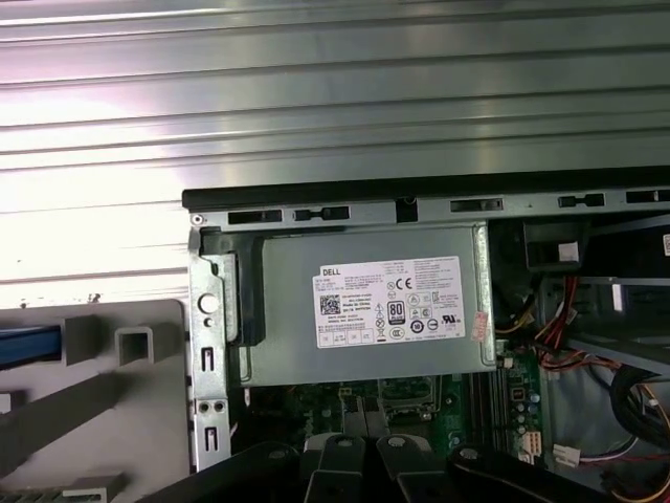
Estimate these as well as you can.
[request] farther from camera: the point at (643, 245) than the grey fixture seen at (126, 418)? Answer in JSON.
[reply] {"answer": false}
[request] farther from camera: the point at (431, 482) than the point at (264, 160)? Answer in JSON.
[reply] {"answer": false}
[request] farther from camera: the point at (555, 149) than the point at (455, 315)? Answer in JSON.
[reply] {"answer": true}
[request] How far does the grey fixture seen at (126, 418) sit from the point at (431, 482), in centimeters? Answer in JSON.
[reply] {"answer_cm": 35.2}
